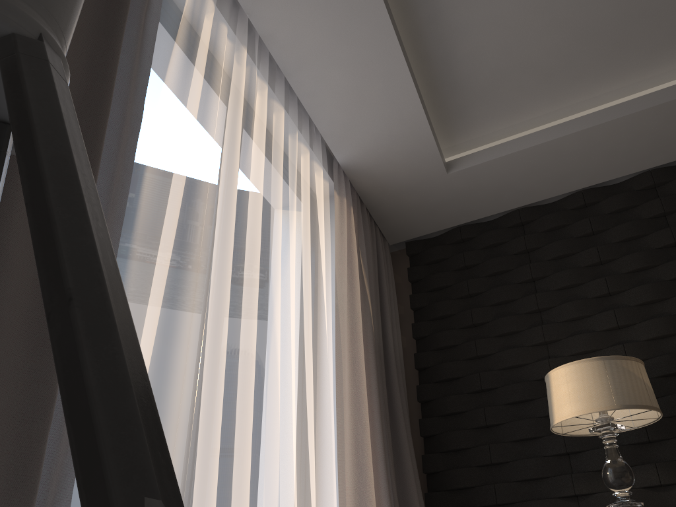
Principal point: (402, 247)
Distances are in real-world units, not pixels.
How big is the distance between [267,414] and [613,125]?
90.2 inches

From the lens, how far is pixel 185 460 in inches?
59.0

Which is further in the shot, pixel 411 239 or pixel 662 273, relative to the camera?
pixel 411 239

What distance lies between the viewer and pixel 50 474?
3.16ft

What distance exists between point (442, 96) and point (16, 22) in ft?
9.37

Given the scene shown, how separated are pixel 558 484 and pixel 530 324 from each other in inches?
34.1

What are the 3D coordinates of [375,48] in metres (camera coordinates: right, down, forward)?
(-0.11, -0.87, 2.54)

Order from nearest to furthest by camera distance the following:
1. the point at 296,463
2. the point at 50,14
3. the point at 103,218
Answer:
1. the point at 103,218
2. the point at 50,14
3. the point at 296,463

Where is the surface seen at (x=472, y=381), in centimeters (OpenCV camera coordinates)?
(40, 77, 333)

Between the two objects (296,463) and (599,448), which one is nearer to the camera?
(296,463)

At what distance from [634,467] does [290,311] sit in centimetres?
183

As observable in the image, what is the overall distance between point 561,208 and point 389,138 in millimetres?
1233

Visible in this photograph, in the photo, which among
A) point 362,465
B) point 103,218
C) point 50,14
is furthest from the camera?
point 362,465

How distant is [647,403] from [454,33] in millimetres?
1830

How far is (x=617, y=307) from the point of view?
319 centimetres

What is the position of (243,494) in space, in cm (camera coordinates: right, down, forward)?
(-45, 70, 164)

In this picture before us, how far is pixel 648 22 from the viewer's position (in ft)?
8.98

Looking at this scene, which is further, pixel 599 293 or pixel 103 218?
pixel 599 293

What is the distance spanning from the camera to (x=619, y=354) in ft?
9.98

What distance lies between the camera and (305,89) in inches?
107

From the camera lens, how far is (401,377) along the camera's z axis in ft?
11.3

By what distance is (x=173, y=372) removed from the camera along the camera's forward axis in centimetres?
149

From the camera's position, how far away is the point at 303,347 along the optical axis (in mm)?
2346
